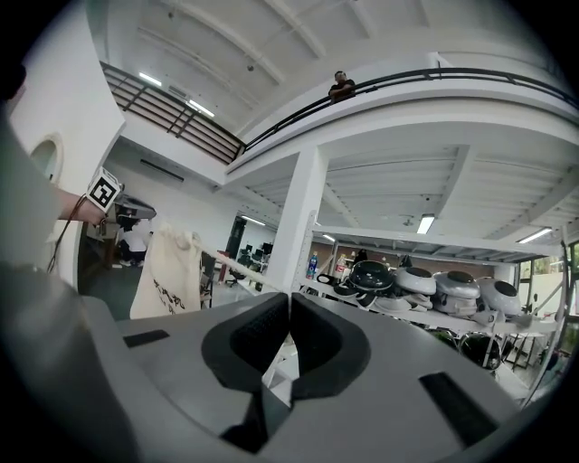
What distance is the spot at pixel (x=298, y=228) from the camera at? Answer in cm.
108.4

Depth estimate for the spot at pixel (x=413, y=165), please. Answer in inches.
48.6

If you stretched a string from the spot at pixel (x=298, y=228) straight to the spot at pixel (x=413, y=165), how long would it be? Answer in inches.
62.4

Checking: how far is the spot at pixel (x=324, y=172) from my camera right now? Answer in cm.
131.2

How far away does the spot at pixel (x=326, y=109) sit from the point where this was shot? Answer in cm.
114.8

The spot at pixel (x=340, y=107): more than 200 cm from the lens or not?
No.

